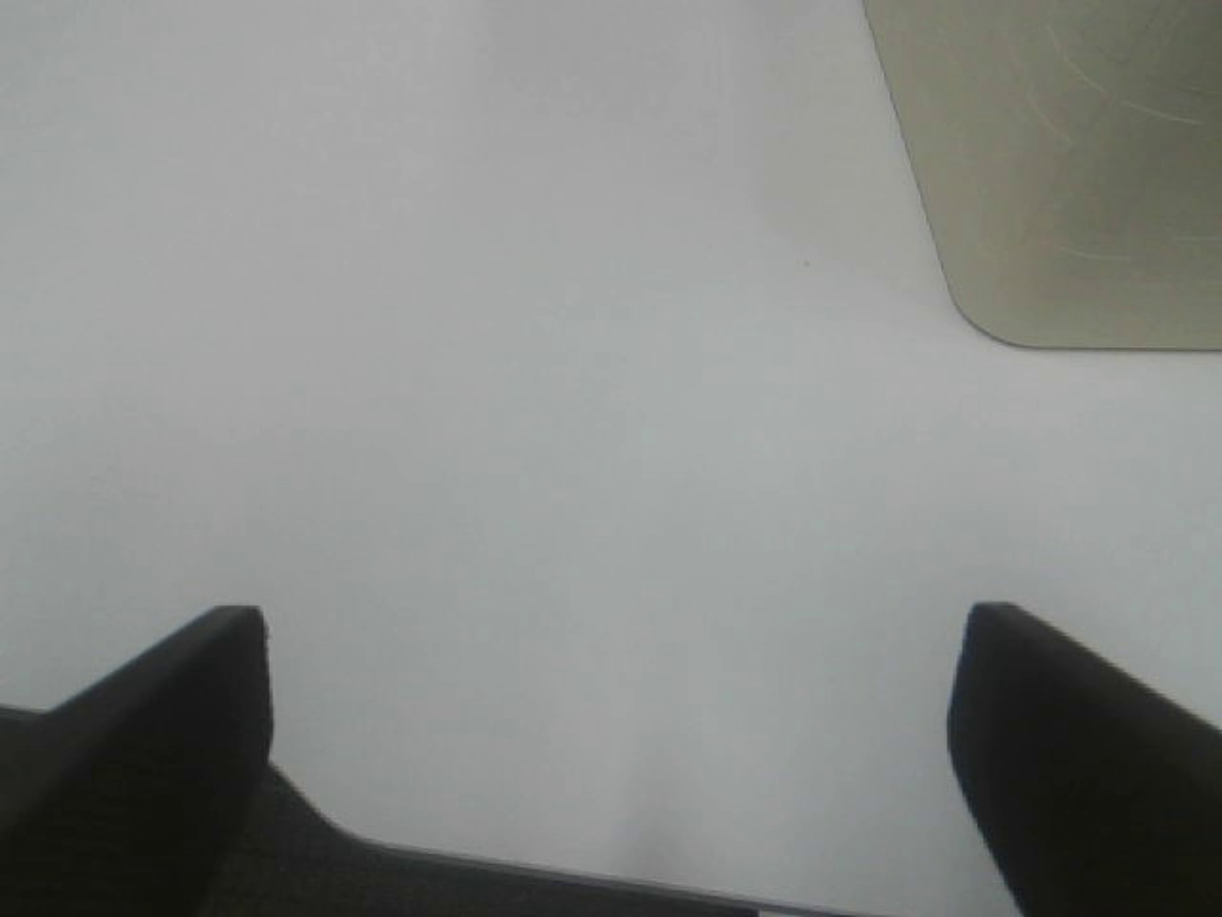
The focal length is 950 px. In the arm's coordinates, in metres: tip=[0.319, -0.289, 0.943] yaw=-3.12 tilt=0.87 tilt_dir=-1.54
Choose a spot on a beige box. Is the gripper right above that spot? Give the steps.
Beige box: at (1062, 165)
Going straight down, the gripper lands at: (599, 845)
Gap right in the image ~ 0.164 m
Gap up in the image ~ 0.217 m
Image right, in the arm's axes = (cos(yaw), sin(yaw)) = (cos(-3.12), sin(-3.12)) = (-1.000, -0.022)
Image up, in the arm's axes = (-sin(yaw), cos(yaw)) = (0.022, -1.000)
Move = gap right * image right + gap up * image up = 0.164 * (-1.000, -0.022) + 0.217 * (0.022, -1.000) = (-0.159, -0.221) m
New position = tip + move = (0.319, -0.289) + (-0.159, -0.221) = (0.160, -0.510) m
Length of the move = sqrt((-0.159)**2 + (-0.221)**2) = 0.272 m
Lined up (within 0.02 m)? 0.272 >= 0.02, so no
